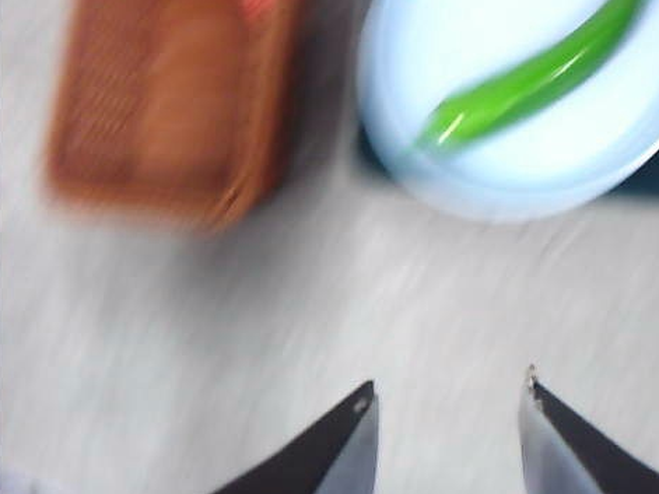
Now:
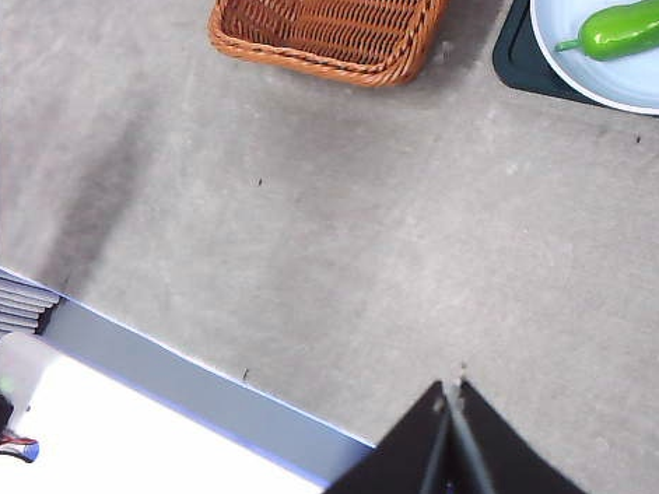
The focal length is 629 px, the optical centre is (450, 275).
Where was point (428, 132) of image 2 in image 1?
[302, 251]
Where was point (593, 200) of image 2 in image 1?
[492, 305]
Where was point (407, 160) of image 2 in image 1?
[287, 287]
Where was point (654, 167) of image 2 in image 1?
[548, 255]
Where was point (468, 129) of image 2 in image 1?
[343, 241]
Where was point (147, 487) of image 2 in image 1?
out of view
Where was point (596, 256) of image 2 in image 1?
[508, 371]
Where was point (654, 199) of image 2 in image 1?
[556, 294]
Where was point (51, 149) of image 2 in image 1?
out of view
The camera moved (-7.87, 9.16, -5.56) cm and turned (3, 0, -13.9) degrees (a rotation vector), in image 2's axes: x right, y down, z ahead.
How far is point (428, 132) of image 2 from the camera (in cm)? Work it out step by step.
Same point in image 1: (302, 251)
Lens distortion: small
Corrected for the turn = (302, 251) rotated by (-3, 0, 13.9) degrees = (308, 249)
Disparity in x = 308 - 428 = -120 px
Pixels from centre = 308 - 450 = -142 px
Depth = (focal length × move right - pixels from centre × move ahead) / disparity = (629 × (-7.87) - (-142) × (-5.56)) / (-120) = (-4950.23 - 789.52) / (-120) = -5739.75 / (-120) = 47.8 cm
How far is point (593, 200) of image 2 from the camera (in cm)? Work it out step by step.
Same point in image 1: (492, 305)
Lens distortion: small
Corrected for the turn = (492, 305) rotated by (-3, 0, 13.9) degrees = (480, 347)
Disparity in y = 347 - 200 = 147 px
Pixels from centre = 347 - 275 = 72 px
Depth = (focal length × move down - pixels from centre × move ahead) / disparity = (629 × 9.16 - 72 × (-5.56)) / 147 = (5761.64 - (-400.32)) / 147 = 6161.96 / 147 = 41.9 cm
